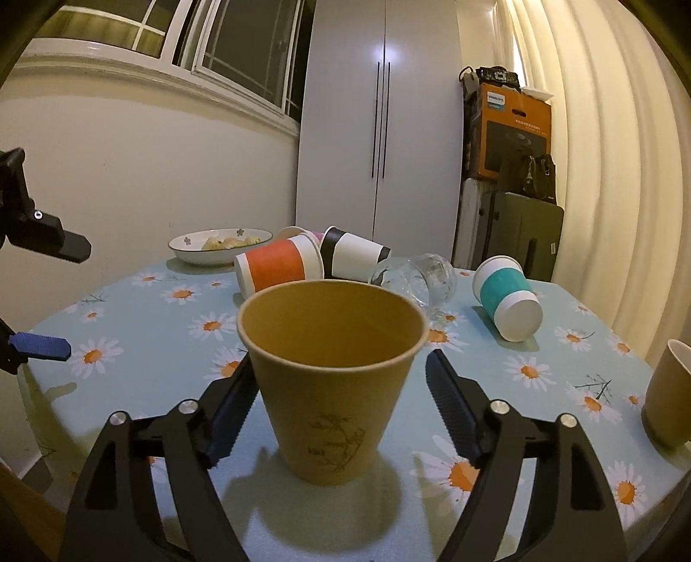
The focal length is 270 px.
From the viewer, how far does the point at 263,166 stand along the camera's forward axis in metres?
1.210

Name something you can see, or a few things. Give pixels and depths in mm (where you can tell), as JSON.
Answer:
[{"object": "curtain", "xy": [613, 173]}, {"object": "brown paper cup", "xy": [333, 381], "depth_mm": 68}, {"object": "black-and-white cup", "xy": [354, 255], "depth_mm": 352}, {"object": "clear glass", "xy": [417, 277]}, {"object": "wardrobe", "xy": [380, 121], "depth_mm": 1358}, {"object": "daisy tablecloth", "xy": [151, 311], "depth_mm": 248}]

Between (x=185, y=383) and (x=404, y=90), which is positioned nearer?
(x=185, y=383)

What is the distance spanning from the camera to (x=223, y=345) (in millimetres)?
212

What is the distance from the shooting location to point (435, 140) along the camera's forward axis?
133.4 cm

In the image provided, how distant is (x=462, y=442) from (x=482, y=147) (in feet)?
4.617

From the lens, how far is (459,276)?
1.445 feet

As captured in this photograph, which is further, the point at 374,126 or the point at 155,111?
the point at 374,126

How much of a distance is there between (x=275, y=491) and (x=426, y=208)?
5.231ft

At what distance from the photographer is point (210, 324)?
0.794ft

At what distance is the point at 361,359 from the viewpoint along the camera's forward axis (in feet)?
0.410

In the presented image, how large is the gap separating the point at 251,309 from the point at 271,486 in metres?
0.090

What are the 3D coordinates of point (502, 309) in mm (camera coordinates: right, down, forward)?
(162, 23, 234)

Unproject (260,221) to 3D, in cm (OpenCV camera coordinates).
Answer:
(-42.5, -34.0, 129.5)

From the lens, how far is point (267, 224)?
138.7cm

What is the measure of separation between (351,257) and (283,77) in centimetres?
149.9

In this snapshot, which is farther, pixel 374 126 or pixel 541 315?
pixel 374 126

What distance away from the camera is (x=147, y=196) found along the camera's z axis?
1.892 ft
